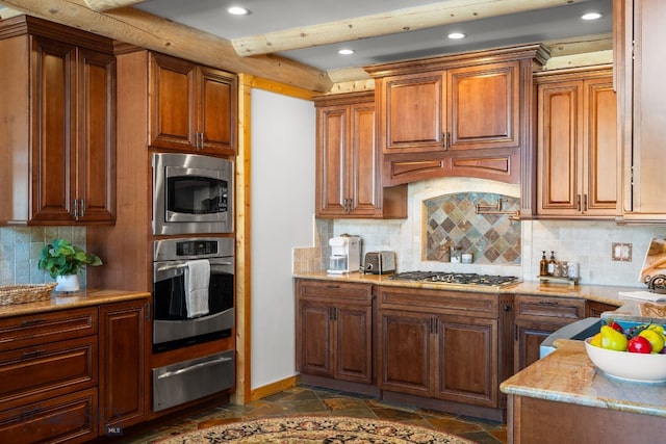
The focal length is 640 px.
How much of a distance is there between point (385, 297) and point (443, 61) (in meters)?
1.88

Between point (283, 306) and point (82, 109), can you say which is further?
point (283, 306)

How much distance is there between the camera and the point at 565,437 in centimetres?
202

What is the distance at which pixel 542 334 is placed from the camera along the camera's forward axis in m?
4.40

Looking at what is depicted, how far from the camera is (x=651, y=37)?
2119 mm

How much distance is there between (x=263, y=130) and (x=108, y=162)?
133 centimetres

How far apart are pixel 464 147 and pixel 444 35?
0.83 meters

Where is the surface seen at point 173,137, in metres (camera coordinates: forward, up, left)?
(4.43, 0.58, 1.11)

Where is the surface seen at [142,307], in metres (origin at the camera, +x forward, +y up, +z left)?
(4.21, -0.56, 1.26)

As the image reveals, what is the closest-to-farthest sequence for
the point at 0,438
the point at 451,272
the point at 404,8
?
the point at 0,438 < the point at 404,8 < the point at 451,272

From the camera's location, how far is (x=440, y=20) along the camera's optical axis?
3.96m

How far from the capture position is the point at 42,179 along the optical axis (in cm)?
391

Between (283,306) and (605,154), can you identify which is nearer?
(605,154)

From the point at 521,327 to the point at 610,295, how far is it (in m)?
0.63

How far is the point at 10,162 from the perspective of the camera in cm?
392

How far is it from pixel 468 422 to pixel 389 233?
1888 mm

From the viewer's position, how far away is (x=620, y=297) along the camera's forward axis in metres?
4.13

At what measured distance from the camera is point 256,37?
4.70m

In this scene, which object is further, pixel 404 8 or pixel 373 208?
pixel 373 208

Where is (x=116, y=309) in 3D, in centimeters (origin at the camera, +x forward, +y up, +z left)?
(404, -55, 137)

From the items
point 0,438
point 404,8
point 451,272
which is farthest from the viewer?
point 451,272

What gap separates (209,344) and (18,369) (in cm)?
149

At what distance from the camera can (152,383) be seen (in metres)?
4.27
